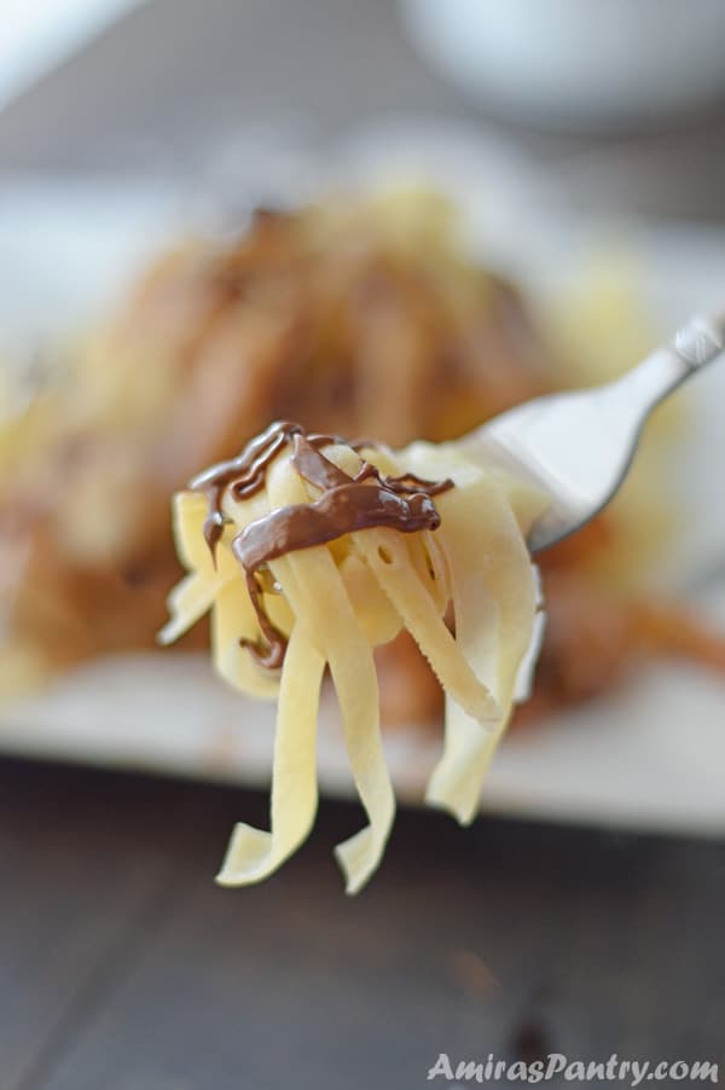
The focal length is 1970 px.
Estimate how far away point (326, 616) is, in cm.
30.5
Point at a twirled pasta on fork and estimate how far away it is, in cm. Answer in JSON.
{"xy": [349, 597], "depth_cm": 31.1}
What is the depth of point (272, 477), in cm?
31.1
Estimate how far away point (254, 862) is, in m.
0.32
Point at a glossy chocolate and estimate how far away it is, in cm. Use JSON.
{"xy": [311, 516], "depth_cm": 29.9}
